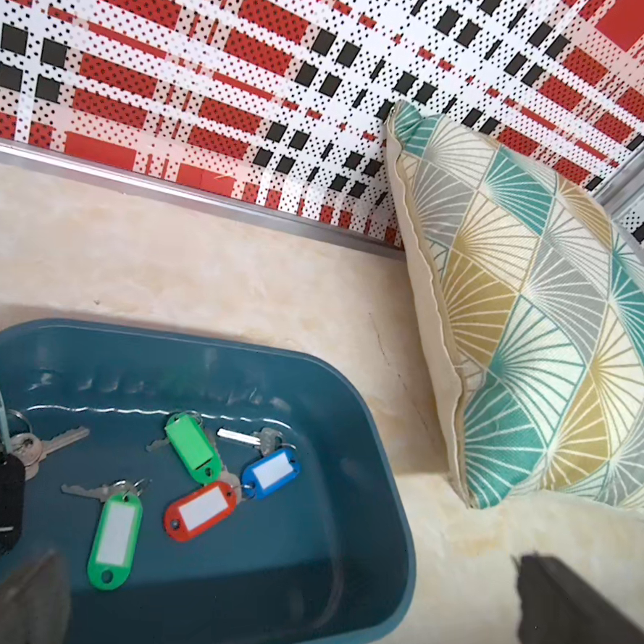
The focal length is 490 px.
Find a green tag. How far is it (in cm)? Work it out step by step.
Location: (186, 434)
Opposite edges: (174, 415), (215, 481)
Span in the image = sqrt((215 - 174)^2 + (481 - 415)^2) = 78 px
Real span ≈ 4.9 cm
Depth = focal length * real span / span in the image = 490 * 4.9 / 78 = 30.8 cm
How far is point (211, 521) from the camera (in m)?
0.302
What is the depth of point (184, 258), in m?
0.445
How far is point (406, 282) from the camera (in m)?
0.610
